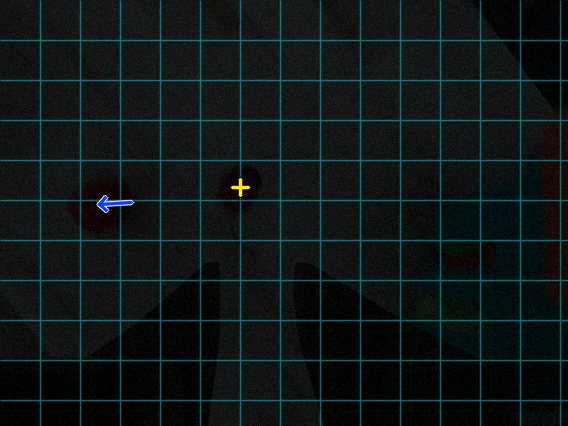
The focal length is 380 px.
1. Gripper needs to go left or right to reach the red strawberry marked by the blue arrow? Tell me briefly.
Left, I think.
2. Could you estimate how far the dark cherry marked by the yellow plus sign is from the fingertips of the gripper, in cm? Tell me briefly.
Distance is 7.7cm.
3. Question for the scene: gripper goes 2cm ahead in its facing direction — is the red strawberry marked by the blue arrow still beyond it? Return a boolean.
true
